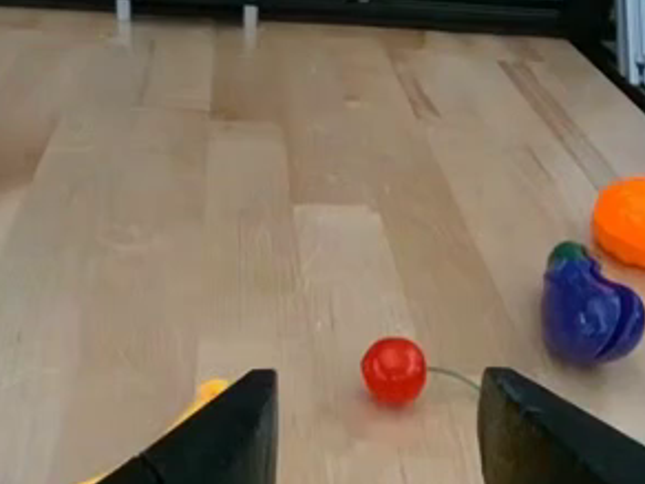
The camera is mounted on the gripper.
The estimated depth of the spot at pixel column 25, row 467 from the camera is 9.2 inches.
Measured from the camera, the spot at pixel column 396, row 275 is 13.6 inches away.
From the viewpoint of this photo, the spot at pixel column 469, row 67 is 23.3 inches away.
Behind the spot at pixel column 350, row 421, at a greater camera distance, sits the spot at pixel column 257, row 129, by 7.8 inches.
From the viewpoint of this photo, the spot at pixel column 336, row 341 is 11.9 inches away.
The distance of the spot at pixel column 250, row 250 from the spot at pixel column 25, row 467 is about 6.0 inches.
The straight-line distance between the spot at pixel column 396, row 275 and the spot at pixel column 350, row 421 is 3.9 inches.
